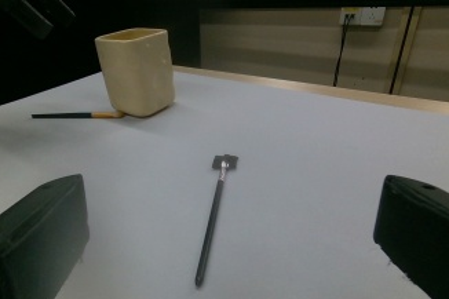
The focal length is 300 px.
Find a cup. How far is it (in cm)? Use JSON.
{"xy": [134, 48], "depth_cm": 38.6}
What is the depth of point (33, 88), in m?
0.885
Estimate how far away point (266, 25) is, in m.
1.533
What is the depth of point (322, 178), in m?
0.284
